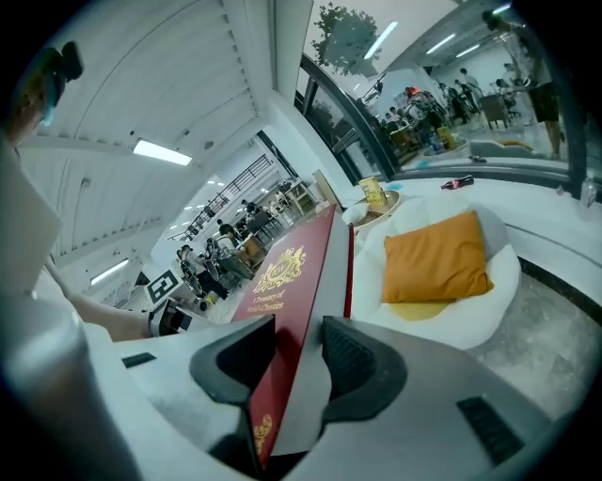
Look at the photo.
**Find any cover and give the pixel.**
288,273

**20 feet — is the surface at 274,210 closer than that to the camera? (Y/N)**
Y

